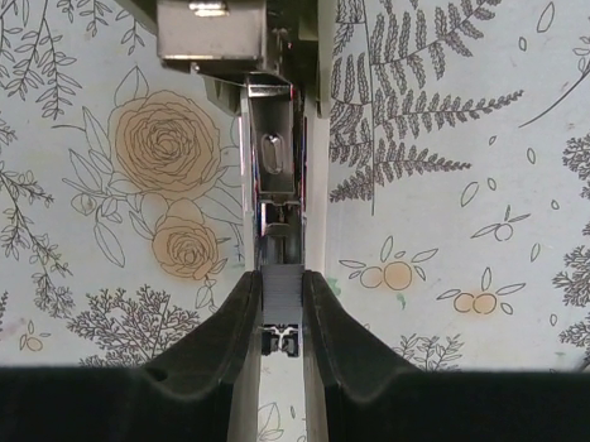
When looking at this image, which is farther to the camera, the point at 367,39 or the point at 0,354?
the point at 0,354

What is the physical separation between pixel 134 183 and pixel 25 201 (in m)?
0.045

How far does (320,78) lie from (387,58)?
0.054 meters

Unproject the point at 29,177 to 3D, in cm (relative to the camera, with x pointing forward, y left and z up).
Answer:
(18.3, 9.9, 1.6)

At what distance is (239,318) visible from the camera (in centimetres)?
10.1

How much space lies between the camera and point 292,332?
15.5 centimetres

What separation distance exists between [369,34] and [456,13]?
0.027 m

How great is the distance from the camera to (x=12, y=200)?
0.188 metres

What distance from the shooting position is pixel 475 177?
0.566 ft

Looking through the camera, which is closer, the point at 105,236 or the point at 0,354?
the point at 105,236

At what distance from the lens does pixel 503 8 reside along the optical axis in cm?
14.9

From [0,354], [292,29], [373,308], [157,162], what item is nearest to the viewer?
[292,29]

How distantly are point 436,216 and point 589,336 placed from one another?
0.084 m

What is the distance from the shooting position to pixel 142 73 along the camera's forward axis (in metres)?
0.164

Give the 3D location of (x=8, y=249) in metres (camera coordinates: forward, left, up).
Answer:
(0.197, 0.116, -0.011)

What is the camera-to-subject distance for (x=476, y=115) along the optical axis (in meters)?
0.163

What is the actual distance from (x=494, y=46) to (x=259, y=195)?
88mm

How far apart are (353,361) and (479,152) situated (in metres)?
0.113

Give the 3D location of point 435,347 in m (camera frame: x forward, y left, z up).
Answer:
(0.206, -0.058, -0.052)

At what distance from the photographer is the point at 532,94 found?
0.522 feet

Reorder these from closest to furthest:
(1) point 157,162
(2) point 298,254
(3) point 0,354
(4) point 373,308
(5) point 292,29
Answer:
1. (5) point 292,29
2. (2) point 298,254
3. (1) point 157,162
4. (4) point 373,308
5. (3) point 0,354

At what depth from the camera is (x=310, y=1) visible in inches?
2.85
